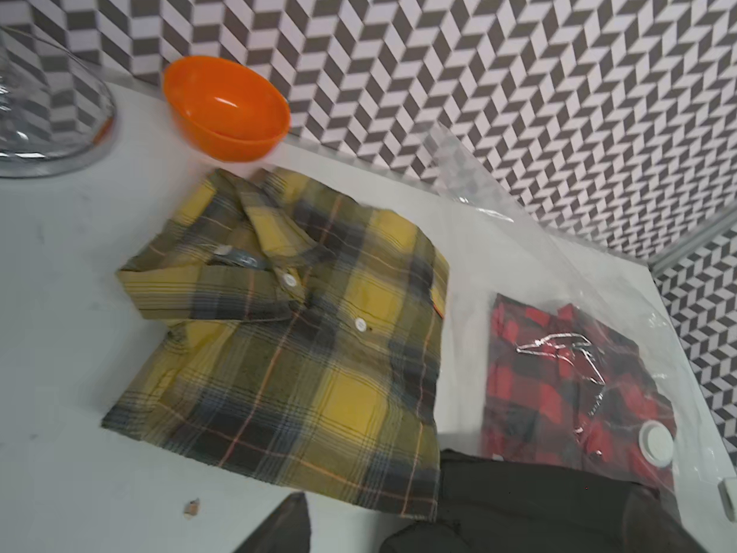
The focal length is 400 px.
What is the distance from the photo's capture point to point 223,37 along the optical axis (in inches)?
16.86

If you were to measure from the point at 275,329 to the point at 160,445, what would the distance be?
4.02 inches

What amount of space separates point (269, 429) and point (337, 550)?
4.52 inches

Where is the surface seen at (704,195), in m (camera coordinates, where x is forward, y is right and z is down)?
(0.651, 0.630, -0.142)

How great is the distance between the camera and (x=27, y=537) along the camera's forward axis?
278mm

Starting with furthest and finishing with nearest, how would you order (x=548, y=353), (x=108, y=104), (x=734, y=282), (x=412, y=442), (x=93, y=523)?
(x=734, y=282) → (x=548, y=353) → (x=108, y=104) → (x=412, y=442) → (x=93, y=523)

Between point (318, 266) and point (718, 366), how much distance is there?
2.642 ft

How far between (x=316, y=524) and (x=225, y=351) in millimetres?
149

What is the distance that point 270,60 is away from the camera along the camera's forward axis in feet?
1.474

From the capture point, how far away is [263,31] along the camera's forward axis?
0.423 meters

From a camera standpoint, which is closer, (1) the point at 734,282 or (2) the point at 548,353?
(2) the point at 548,353

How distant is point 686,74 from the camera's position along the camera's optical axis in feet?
1.500

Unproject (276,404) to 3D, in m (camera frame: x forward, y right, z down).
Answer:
(0.316, -0.065, 0.089)

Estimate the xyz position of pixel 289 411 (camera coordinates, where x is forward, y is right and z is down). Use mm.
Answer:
(317, -56, 95)

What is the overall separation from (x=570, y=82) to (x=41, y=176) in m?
0.560

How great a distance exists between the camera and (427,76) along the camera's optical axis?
0.466 meters

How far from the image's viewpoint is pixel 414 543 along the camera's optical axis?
1.065ft

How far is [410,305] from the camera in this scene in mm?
424

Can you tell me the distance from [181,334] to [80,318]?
8.5 cm

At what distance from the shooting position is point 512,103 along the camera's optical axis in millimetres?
497

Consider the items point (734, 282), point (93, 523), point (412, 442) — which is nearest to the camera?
point (93, 523)

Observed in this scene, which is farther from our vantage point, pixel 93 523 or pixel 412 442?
pixel 412 442

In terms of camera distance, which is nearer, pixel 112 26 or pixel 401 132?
pixel 112 26
